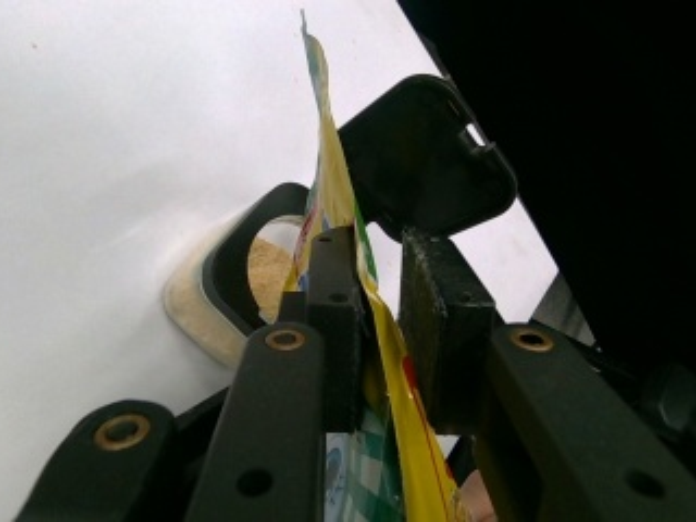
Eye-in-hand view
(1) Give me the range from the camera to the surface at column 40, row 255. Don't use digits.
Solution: nine inches
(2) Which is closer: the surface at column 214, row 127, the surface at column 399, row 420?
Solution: the surface at column 399, row 420
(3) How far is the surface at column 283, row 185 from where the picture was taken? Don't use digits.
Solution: nine inches
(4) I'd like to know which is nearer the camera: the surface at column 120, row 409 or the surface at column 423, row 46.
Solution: the surface at column 120, row 409
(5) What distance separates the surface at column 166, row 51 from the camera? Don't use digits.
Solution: twelve inches
